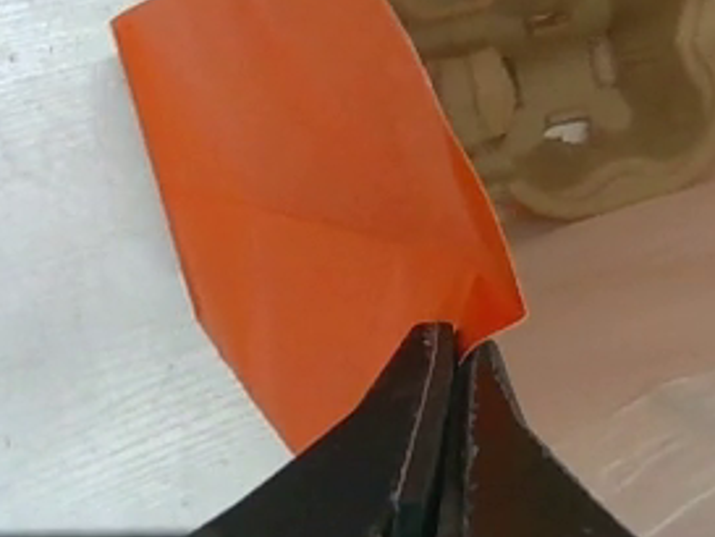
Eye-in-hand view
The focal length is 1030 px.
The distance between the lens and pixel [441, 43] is 35.1 cm.
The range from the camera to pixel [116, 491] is 43.7 cm.
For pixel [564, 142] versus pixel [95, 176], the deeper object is pixel [95, 176].
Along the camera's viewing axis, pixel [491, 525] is 7.9 cm out.
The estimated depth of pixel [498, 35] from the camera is 35.3 cm.
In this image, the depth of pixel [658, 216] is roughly 36.4 cm.
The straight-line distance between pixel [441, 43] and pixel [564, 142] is 5.8 cm.
